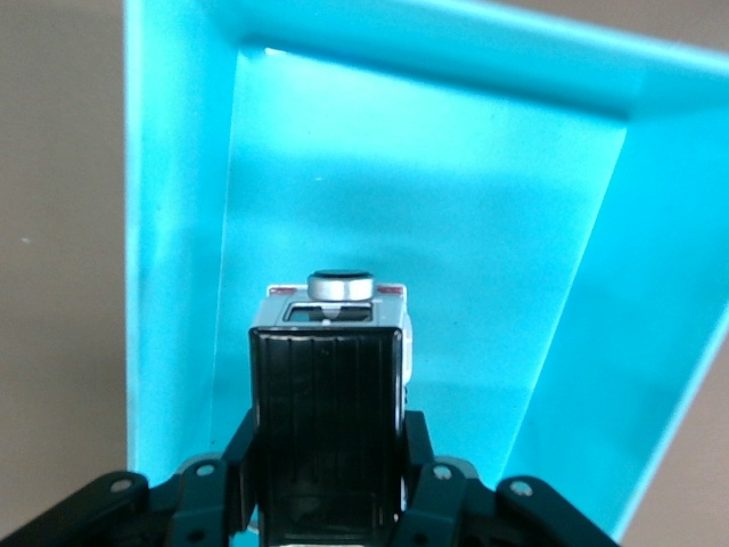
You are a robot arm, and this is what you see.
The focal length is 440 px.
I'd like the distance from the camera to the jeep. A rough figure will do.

The range from the camera to the jeep is 13 centimeters.

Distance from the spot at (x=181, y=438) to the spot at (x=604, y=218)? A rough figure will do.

The segment joining the spot at (x=604, y=218) and the spot at (x=181, y=438) has a length of 27 centimeters.

